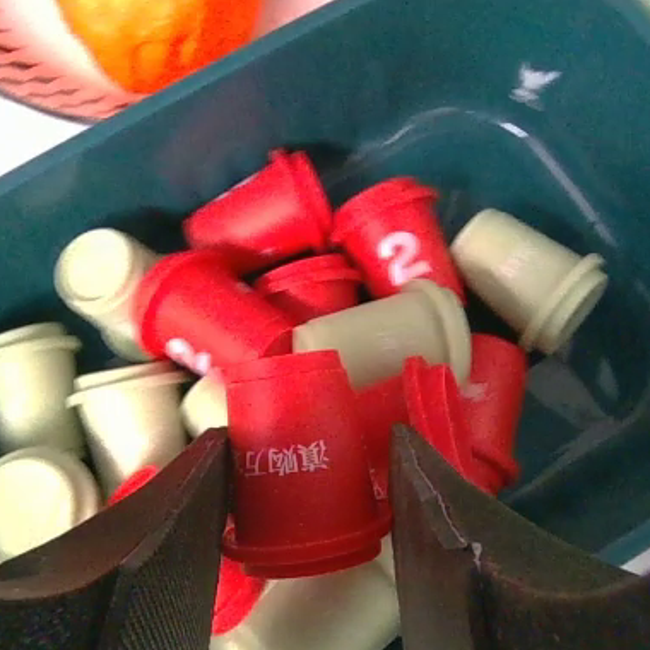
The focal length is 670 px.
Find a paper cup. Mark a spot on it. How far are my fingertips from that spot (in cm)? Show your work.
Where the fingertips would meet: at (285, 448), depth ~ 14.9 cm
Paper cup: at (529, 277), depth ~ 20.1 cm
Ahead = object depth - fingertip depth = 20.1 - 14.9 = 5.2 cm
Right of the fingertips ~ 7.1 cm
Down from the fingertips ~ -4.5 cm
Straight-line distance = sqrt(ahead**2 + right**2 + down**2) = sqrt(5.2**2 + 7.1**2 + (-4.5)**2) = 9.9 cm
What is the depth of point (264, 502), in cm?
13.2
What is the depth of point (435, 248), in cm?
20.4
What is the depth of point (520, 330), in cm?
20.7
